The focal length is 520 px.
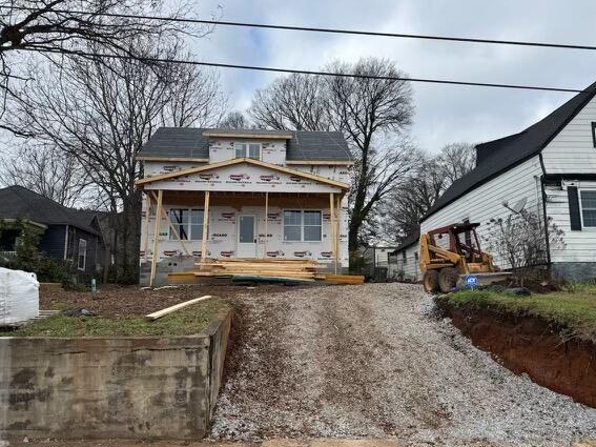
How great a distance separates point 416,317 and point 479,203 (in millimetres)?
11236

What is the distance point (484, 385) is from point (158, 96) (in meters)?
24.4

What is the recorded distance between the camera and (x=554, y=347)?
7.63 metres

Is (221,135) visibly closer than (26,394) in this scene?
No

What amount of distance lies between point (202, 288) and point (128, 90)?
49.2 feet

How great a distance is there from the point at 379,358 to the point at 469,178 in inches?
709

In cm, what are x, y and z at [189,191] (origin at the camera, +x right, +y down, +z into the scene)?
(-390, -113, 1878)

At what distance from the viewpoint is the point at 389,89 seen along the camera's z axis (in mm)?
42495

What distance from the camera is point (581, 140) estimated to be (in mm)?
16457

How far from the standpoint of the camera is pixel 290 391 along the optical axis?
24.5 ft

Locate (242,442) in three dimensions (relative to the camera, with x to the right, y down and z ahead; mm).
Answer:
(-649, 2546, 6013)

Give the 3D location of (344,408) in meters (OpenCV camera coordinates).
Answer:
(0.63, 2.51, 7.01)

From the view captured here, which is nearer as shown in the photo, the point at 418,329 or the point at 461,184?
the point at 418,329

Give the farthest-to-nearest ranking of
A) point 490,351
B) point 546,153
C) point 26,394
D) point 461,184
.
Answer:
point 461,184, point 546,153, point 490,351, point 26,394

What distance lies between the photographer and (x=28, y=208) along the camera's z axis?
27.9 metres

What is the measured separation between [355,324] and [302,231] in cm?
1082

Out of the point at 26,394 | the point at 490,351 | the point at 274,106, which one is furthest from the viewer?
the point at 274,106

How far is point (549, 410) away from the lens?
6.98m

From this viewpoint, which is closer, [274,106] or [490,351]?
[490,351]

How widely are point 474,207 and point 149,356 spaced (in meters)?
17.9

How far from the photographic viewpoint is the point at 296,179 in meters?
19.0

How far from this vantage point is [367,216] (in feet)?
134

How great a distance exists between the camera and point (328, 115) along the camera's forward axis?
43.8m
